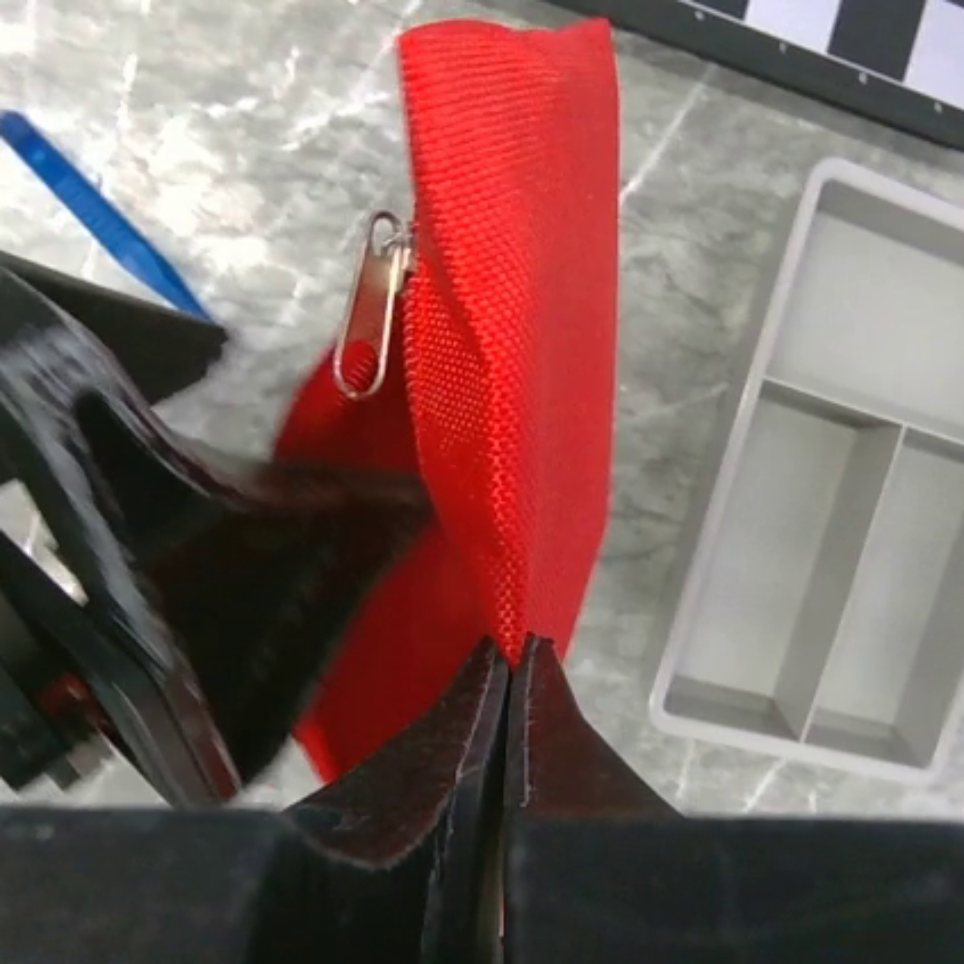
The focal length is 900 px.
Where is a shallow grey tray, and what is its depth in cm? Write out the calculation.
Location: (921, 336)
Edges: (773, 753), (963, 211)
Apparent size = √((963 − 773)² + (753 − 211)²) = 574 px
Real size ≈ 23.4 cm
Depth = focal length × real size / apparent size = 900 × 23.4 / 574 = 36.7 cm
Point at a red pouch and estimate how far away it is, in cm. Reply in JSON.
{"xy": [491, 404], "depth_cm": 12.8}
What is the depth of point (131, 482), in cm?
11.7
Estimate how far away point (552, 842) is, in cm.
3.3
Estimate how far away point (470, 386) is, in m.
0.130
